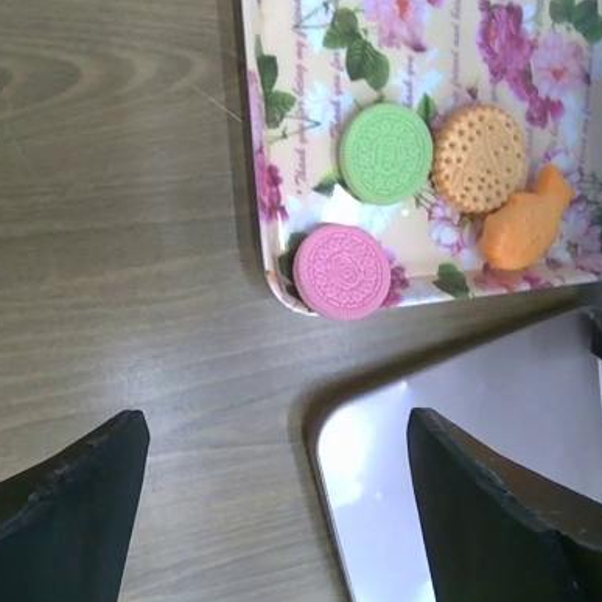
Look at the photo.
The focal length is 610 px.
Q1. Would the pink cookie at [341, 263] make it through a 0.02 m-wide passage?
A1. no

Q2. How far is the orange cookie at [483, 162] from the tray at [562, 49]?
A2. 0.074 m

